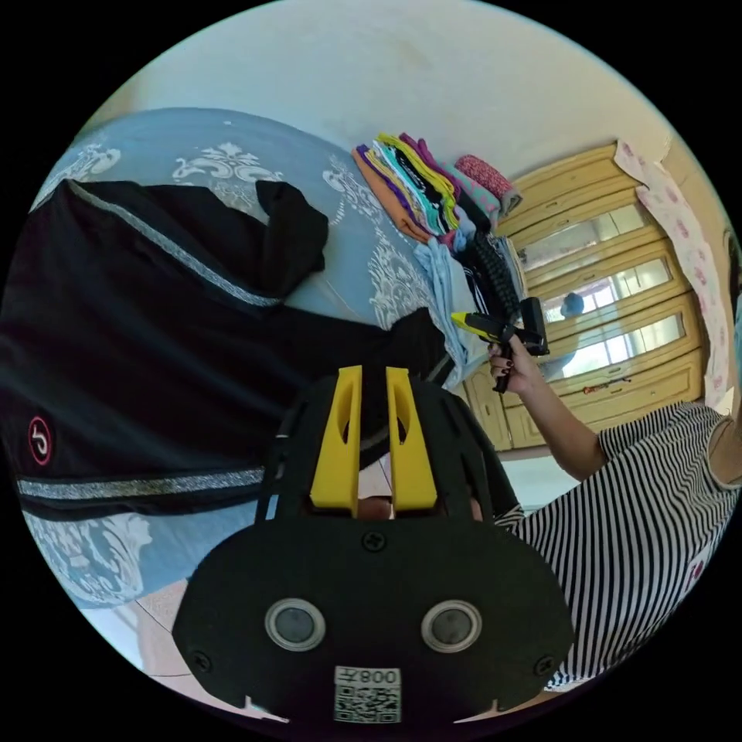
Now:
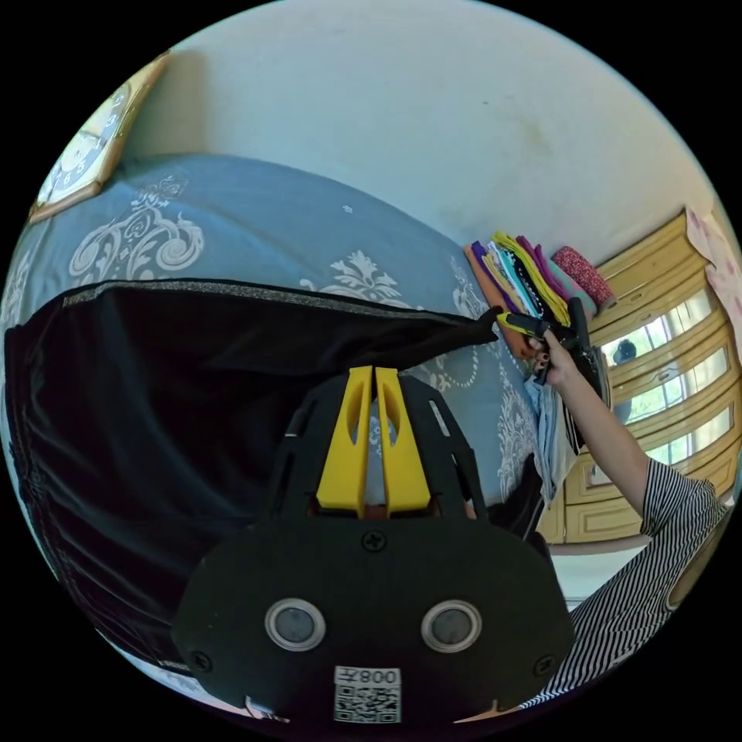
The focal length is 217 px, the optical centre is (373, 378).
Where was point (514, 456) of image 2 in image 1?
[397, 299]
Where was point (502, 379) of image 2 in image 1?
[378, 237]
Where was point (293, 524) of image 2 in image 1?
on the gripper
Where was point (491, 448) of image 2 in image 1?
[358, 276]
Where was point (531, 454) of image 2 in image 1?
[424, 308]
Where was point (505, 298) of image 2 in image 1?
[386, 181]
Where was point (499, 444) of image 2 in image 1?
[371, 278]
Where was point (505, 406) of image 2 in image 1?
[380, 255]
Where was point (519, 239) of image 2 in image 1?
[401, 136]
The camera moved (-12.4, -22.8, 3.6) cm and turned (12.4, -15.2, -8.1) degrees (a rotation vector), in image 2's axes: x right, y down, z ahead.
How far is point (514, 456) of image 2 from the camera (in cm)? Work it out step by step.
In image 1: (397, 299)
Lens distortion: too large to triangulate
Depth: about 40.0 cm
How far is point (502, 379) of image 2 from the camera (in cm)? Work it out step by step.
In image 1: (378, 237)
Lens distortion: too large to triangulate
Depth: about 46.4 cm
